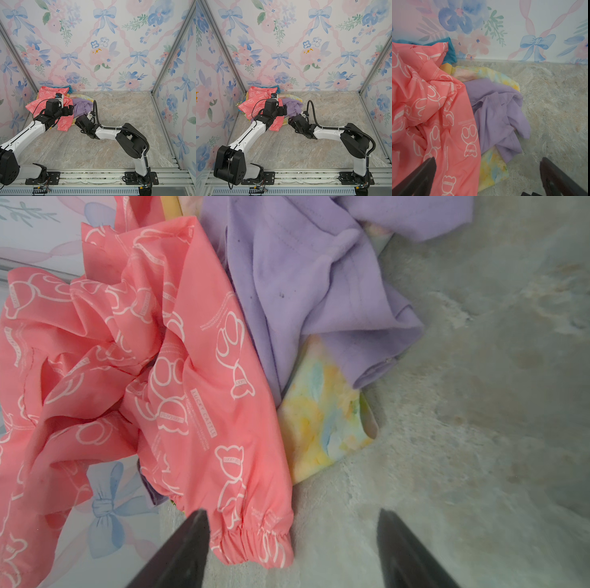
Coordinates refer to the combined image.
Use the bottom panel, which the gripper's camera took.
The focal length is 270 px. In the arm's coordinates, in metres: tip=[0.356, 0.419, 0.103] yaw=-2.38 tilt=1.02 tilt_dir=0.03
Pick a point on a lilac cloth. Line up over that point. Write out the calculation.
Lilac cloth: pixel (324, 257)
Spot straight below the gripper: (407, 485)
Gap right in the image ≈ -0.023 m
Gap up in the image ≈ 0.122 m
Image right, in the arm's axes = (cos(yaw), sin(yaw)) = (cos(-2.38), sin(-2.38)) = (-0.724, -0.690)
Image up, in the arm's axes = (-sin(yaw), cos(yaw)) = (0.690, -0.724)
Move = gap right × image right + gap up × image up = -0.023 × (-0.724, -0.690) + 0.122 × (0.690, -0.724) = (0.101, -0.072) m
Goal = tip + move = (0.356, 0.419) + (0.101, -0.072) = (0.457, 0.347) m
Length of the move = √(0.101² + (-0.072)²) = 0.124 m
Lined up already (within 0.02 m)? 0.124 ≥ 0.02, so no
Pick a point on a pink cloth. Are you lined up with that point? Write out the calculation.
Pink cloth: pixel (177, 365)
Spot straight below the gripper: (407, 485)
Gap right in the image ≈ -0.174 m
Gap up in the image ≈ 0.077 m
Image right, in the arm's axes = (cos(yaw), sin(yaw)) = (cos(-2.38), sin(-2.38)) = (-0.724, -0.690)
Image up, in the arm's axes = (-sin(yaw), cos(yaw)) = (0.690, -0.724)
Move = gap right × image right + gap up × image up = -0.174 × (-0.724, -0.690) + 0.077 × (0.690, -0.724) = (0.179, 0.064) m
Goal = tip + move = (0.356, 0.419) + (0.179, 0.064) = (0.535, 0.483) m
Length of the move = √(0.179² + 0.064²) = 0.190 m
Lined up (within 0.02 m)? 0.190 ≥ 0.02, so no
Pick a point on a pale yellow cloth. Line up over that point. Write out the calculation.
Pale yellow cloth: pixel (324, 418)
Spot straight below the gripper: (407, 485)
Gap right in the image ≈ -0.052 m
Gap up in the image ≈ 0.033 m
Image right, in the arm's axes = (cos(yaw), sin(yaw)) = (cos(-2.38), sin(-2.38)) = (-0.724, -0.690)
Image up, in the arm's axes = (-sin(yaw), cos(yaw)) = (0.690, -0.724)
Move = gap right × image right + gap up × image up = -0.052 × (-0.724, -0.690) + 0.033 × (0.690, -0.724) = (0.060, 0.012) m
Goal = tip + move = (0.356, 0.419) + (0.060, 0.012) = (0.416, 0.431) m
Length of the move = √(0.060² + 0.012²) = 0.061 m
Lined up already (within 0.02 m)? 0.061 ≥ 0.02, so no
